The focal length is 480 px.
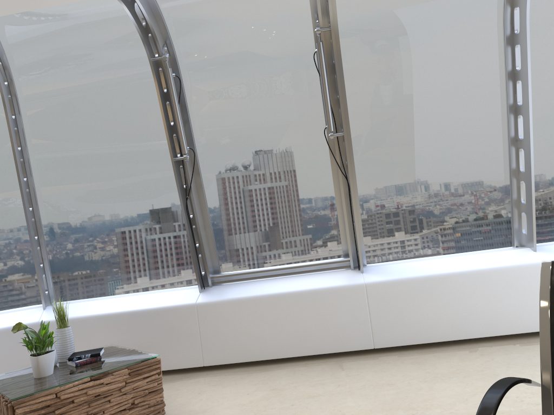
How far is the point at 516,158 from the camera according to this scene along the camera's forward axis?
14.3ft

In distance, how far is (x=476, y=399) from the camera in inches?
116

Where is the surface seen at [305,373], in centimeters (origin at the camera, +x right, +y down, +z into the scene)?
(23, 136, 394)

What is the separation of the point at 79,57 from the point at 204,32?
46.1 inches

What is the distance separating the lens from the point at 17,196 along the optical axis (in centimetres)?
475

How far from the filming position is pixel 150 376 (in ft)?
11.0

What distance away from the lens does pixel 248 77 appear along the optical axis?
4369 millimetres

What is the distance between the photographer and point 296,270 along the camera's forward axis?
15.2 ft

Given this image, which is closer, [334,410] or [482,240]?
[334,410]

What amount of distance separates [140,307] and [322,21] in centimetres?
301

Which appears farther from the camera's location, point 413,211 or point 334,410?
point 413,211

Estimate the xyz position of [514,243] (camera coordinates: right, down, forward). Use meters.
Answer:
(2.26, 0.34, 4.57)

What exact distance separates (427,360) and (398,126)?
6.70 ft

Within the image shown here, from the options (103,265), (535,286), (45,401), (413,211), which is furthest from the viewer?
(103,265)

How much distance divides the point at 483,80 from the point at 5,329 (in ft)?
16.0

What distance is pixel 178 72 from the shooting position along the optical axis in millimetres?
4352

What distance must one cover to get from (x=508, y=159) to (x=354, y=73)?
1.62m

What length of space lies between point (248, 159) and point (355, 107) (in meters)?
1.10

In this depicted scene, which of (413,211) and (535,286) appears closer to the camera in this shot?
(535,286)

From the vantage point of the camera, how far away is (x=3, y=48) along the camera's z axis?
4.25 metres

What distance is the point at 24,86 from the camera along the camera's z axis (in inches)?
177

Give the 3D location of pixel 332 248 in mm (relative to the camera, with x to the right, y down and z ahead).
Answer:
(551, 402, 4721)

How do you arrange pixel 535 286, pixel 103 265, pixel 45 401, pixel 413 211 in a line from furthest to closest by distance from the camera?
pixel 103 265, pixel 413 211, pixel 535 286, pixel 45 401
